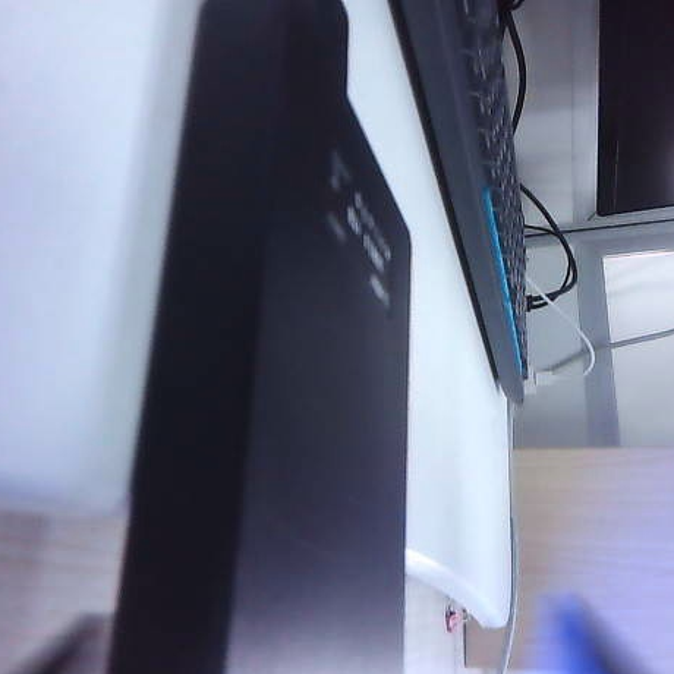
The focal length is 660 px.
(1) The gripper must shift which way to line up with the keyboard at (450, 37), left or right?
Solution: Right.
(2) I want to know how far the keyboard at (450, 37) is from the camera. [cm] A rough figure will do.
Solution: 22cm.
